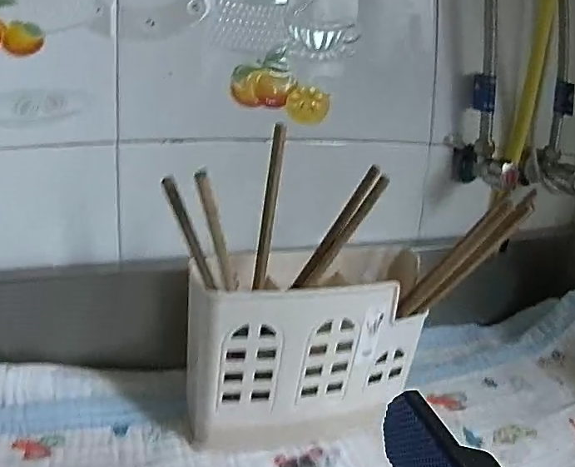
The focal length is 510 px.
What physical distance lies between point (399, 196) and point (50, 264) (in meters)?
0.37

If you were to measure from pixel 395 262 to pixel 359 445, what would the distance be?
0.525 ft

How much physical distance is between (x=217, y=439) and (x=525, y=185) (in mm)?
501

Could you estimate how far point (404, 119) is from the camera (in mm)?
528

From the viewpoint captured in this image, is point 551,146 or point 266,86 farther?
point 551,146

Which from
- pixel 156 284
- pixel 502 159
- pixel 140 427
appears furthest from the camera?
pixel 502 159

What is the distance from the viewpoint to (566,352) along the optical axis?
1.857 ft

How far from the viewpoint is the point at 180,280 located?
45.0 cm

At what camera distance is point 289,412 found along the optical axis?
0.39m

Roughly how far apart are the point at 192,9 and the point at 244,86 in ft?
0.27

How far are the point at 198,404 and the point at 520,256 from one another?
18.64 inches

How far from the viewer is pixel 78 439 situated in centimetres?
36.5

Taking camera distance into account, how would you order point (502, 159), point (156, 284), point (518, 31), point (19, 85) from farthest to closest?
point (518, 31), point (502, 159), point (156, 284), point (19, 85)

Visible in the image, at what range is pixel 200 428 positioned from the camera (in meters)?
0.38

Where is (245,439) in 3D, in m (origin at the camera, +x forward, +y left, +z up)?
(0.385, 0.029, -0.164)

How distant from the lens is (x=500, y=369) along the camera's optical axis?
53.3 centimetres

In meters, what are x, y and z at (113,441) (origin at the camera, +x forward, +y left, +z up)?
(0.372, 0.135, -0.169)

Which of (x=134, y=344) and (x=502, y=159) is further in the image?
(x=502, y=159)

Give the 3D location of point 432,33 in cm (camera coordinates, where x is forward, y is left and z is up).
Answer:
(51.3, -16.4, 21.2)

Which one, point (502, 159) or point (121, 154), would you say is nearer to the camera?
point (121, 154)

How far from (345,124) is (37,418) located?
0.40 m

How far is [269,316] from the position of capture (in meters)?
0.35

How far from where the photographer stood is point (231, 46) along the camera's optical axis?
43.0 centimetres
